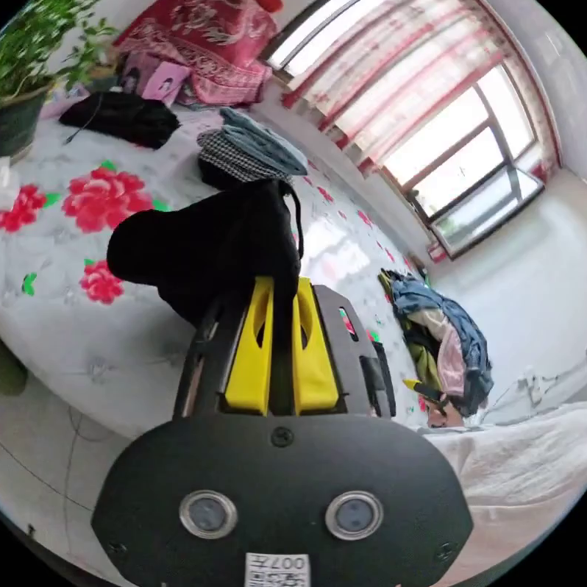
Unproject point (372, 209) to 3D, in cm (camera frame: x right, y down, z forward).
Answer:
(95.5, -99.0, 224.8)

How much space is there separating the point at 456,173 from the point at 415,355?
2.569 m

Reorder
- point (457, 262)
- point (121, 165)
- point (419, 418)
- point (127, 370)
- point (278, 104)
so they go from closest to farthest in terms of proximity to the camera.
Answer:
point (127, 370)
point (121, 165)
point (419, 418)
point (278, 104)
point (457, 262)

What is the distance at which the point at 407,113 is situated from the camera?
134.7 centimetres

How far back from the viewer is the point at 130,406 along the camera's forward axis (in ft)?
0.767

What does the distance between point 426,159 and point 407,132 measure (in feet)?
2.252

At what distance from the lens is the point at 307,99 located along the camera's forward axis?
1419mm

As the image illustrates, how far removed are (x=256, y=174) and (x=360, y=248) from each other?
0.923m

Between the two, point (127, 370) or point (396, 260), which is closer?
point (127, 370)

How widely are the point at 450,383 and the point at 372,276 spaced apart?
758 millimetres

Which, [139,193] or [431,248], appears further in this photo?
[431,248]

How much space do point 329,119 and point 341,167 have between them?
21.31 inches

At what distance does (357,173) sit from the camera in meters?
1.969

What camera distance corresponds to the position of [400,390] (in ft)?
2.480

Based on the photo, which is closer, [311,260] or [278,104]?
[311,260]

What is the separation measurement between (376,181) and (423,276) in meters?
1.509

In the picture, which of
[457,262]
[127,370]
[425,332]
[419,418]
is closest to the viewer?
[127,370]

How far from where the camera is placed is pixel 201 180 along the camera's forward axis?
595 mm

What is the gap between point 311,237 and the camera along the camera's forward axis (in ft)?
3.001

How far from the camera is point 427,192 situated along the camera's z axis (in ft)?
7.402

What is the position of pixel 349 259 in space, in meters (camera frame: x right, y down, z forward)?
(0.307, -0.184, 1.095)

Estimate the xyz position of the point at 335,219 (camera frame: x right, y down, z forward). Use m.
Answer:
(0.281, -0.482, 1.291)

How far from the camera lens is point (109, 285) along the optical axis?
29.1cm
